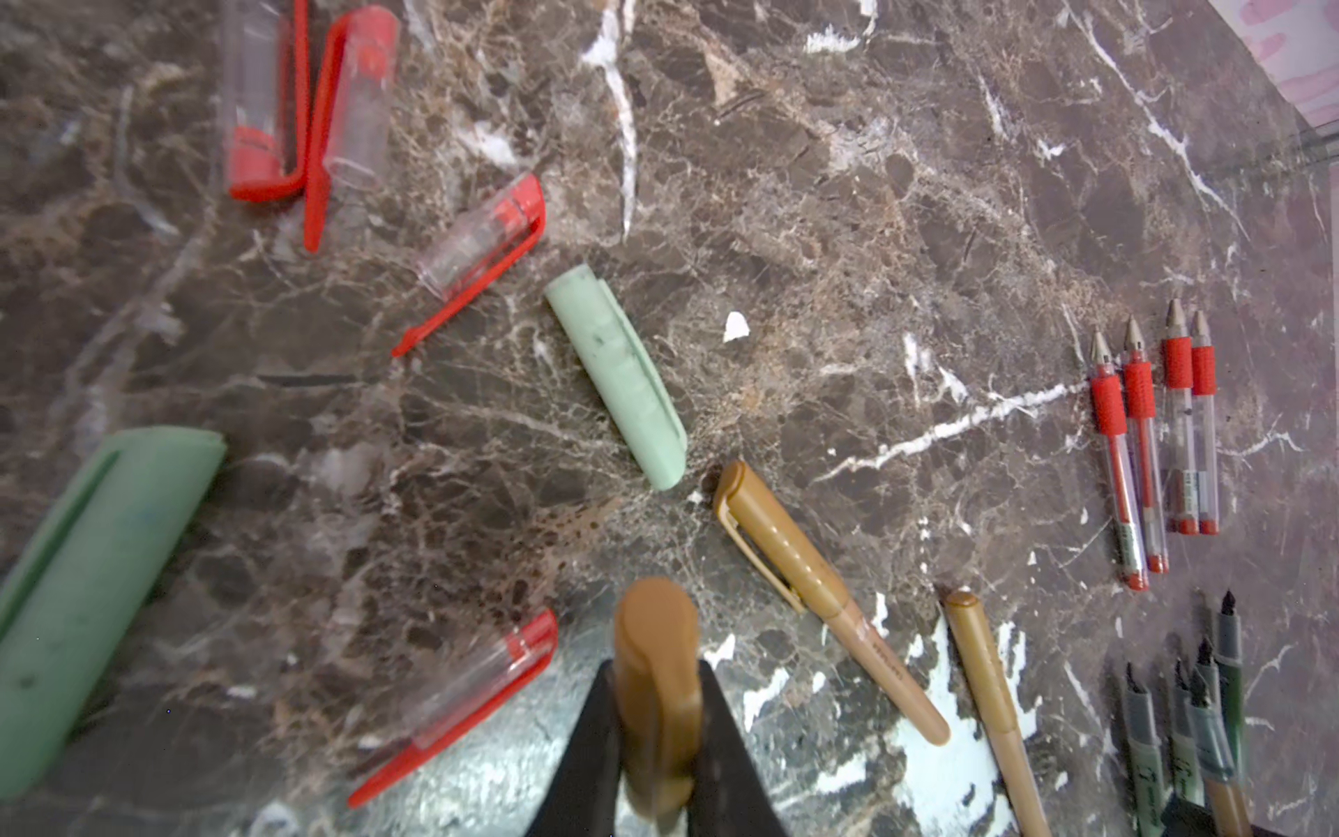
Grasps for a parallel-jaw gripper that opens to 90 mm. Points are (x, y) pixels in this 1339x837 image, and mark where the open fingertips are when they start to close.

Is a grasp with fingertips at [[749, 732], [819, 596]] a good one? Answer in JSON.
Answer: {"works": false, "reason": "finger_hits_object"}

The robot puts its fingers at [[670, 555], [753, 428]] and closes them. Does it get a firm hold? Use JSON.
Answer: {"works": false, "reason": "off_balance"}

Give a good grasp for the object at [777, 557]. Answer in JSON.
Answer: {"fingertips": [[810, 663], [859, 575]]}

